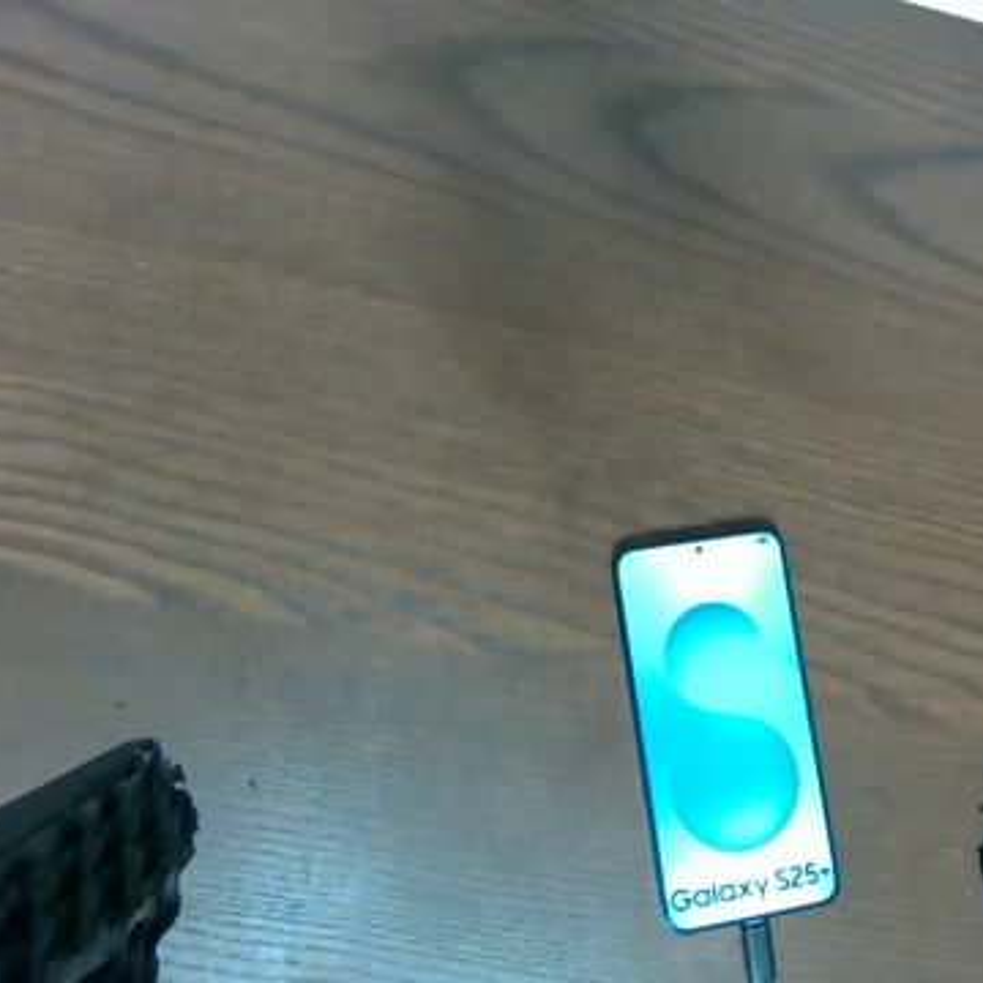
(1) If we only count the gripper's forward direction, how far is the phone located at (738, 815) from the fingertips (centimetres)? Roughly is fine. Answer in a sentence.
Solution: The remaining forward travel before the fingers are even with the phone located at (738, 815) is 19 centimetres.
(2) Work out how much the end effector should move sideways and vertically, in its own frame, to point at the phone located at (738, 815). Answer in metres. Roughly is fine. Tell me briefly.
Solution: Shift 0.06 metres right and 0.20 metres down.
